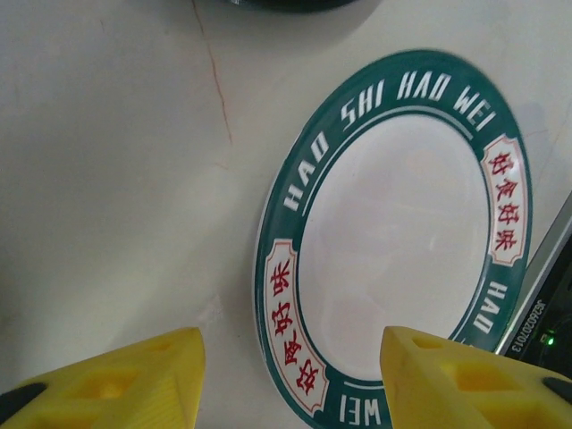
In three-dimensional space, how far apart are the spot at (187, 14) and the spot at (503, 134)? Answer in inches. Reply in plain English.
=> Straight-line distance, the spot at (187, 14) to the spot at (503, 134): 6.9 inches.
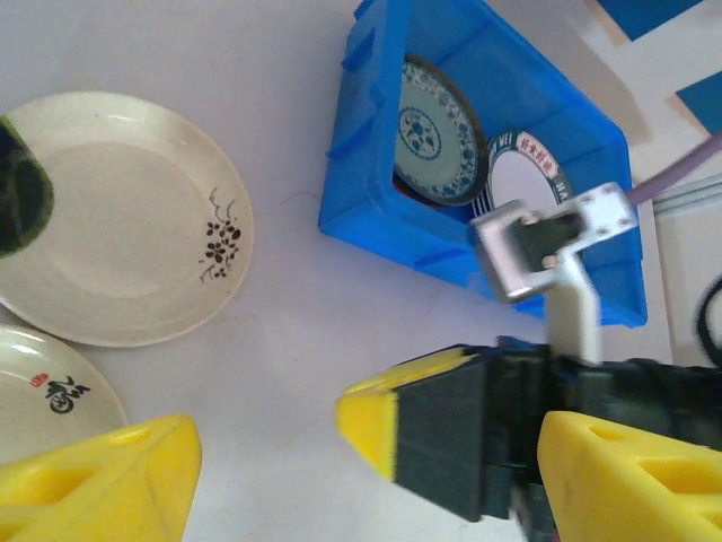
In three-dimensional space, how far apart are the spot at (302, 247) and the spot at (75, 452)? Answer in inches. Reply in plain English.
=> Straight-line distance, the spot at (302, 247) to the spot at (75, 452): 10.6 inches.
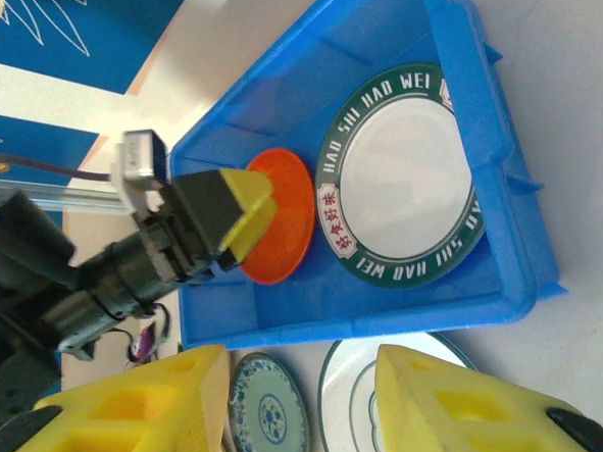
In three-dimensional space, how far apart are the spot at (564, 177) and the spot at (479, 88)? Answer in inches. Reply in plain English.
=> Straight-line distance, the spot at (564, 177) to the spot at (479, 88): 4.0 inches.
